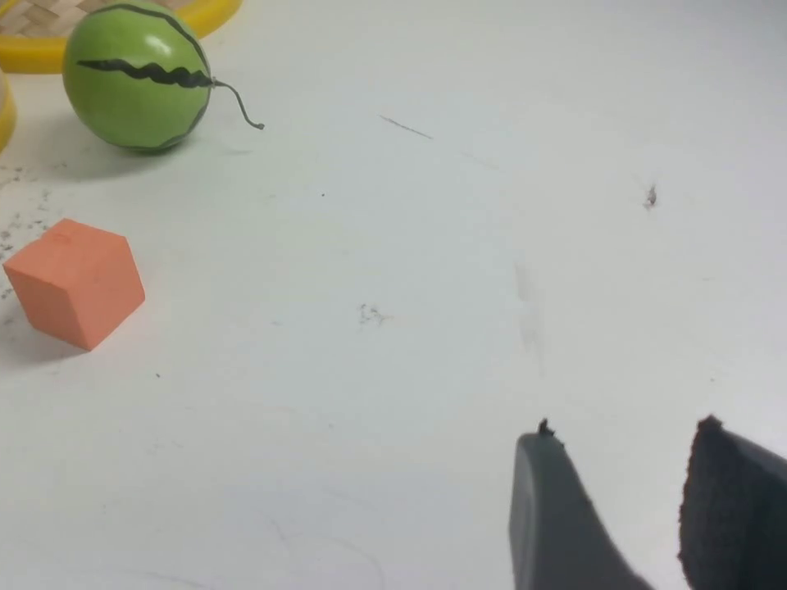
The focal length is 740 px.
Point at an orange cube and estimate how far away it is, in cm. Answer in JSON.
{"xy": [75, 281], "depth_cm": 29.1}
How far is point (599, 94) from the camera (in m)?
0.43
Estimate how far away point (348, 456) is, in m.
0.26
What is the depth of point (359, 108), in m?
0.44
